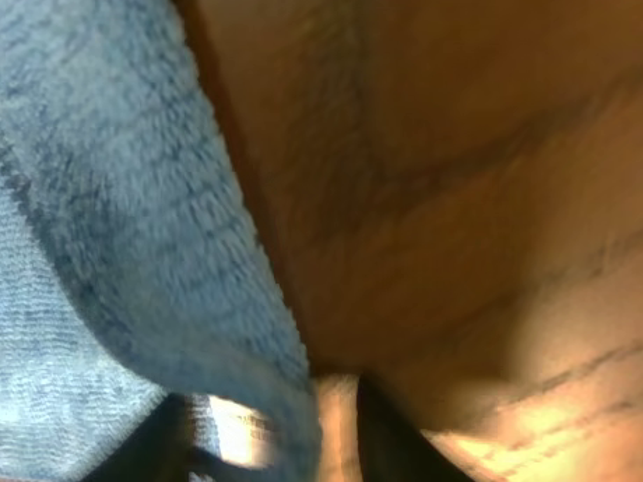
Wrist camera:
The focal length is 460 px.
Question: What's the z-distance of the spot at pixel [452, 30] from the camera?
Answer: 73 millimeters

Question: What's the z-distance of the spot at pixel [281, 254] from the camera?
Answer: 89 millimeters

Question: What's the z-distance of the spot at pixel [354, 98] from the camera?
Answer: 78 millimeters

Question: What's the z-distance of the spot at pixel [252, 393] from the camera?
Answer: 93 millimeters

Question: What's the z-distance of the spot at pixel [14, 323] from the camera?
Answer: 102 millimeters

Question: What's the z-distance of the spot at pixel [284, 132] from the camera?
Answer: 82 millimeters

